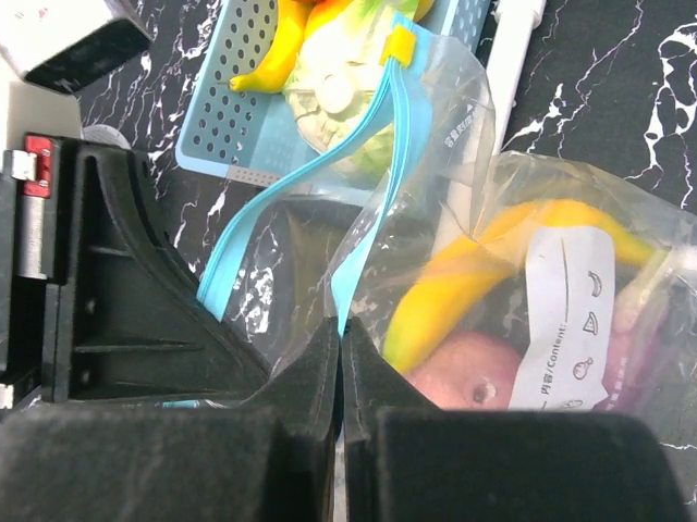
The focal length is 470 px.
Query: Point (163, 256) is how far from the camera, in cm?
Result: Roughly 19.1 cm.
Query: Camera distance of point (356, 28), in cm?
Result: Roughly 33.0 cm.
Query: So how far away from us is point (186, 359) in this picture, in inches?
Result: Roughly 7.6 in.
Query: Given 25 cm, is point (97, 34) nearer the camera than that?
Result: Yes.
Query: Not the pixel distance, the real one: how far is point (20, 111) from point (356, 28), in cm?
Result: Roughly 23.8 cm.
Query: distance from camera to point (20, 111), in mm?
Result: Roughly 155 mm.
